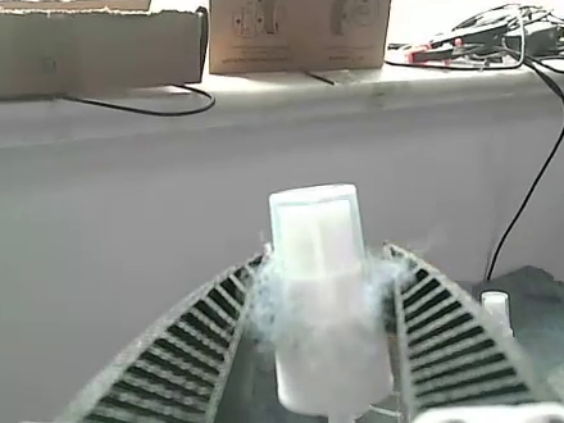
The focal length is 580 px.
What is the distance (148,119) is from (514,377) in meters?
0.398

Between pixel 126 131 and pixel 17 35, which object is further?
pixel 126 131

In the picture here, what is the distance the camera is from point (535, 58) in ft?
2.406

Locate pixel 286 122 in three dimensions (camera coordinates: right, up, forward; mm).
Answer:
(4, 82, 527)

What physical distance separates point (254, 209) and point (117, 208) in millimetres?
126

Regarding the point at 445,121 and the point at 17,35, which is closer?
the point at 17,35

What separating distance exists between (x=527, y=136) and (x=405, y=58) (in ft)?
0.639

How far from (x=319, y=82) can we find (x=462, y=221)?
0.941 feet

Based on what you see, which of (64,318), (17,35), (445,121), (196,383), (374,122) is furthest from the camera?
(445,121)

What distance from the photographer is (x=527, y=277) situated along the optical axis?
0.789 metres

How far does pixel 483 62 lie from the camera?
680mm

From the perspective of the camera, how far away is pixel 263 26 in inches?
21.05

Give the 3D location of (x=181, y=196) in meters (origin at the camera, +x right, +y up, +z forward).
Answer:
(-0.085, 0.013, 0.496)

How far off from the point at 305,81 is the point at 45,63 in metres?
0.226

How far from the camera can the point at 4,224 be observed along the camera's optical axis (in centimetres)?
42.9

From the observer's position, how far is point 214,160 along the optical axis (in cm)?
50.2

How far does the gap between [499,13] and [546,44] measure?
77mm

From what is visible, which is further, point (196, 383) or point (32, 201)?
point (32, 201)

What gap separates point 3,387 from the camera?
1.522ft

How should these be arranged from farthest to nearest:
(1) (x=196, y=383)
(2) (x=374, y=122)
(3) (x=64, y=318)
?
1. (2) (x=374, y=122)
2. (3) (x=64, y=318)
3. (1) (x=196, y=383)

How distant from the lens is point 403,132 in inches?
23.93

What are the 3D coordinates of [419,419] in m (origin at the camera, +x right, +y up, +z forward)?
(0.019, -0.029, 0.082)

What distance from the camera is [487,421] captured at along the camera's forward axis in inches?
3.15
